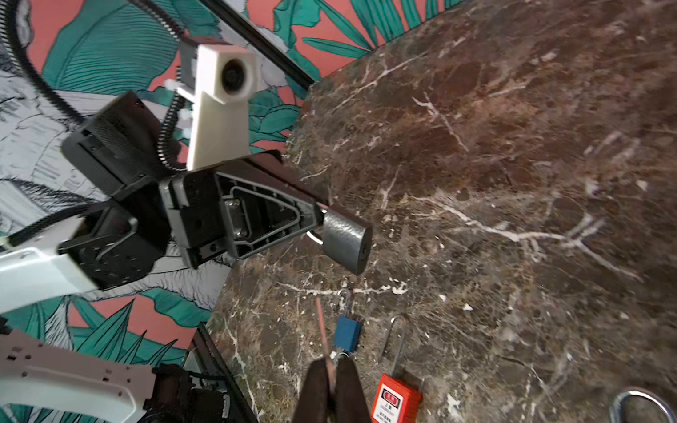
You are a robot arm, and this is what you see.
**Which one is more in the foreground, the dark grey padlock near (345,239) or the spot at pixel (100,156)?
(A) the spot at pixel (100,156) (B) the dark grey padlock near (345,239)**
(B) the dark grey padlock near (345,239)

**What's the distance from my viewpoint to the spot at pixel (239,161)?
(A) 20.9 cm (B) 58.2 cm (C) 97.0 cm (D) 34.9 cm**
(A) 20.9 cm

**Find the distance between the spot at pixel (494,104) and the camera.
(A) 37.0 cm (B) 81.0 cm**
(A) 37.0 cm

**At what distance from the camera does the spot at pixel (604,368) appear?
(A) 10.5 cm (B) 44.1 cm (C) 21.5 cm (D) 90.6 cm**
(C) 21.5 cm

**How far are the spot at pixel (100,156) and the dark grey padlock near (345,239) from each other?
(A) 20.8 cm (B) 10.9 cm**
(A) 20.8 cm

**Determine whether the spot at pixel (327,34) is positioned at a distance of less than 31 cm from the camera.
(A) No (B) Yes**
(A) No

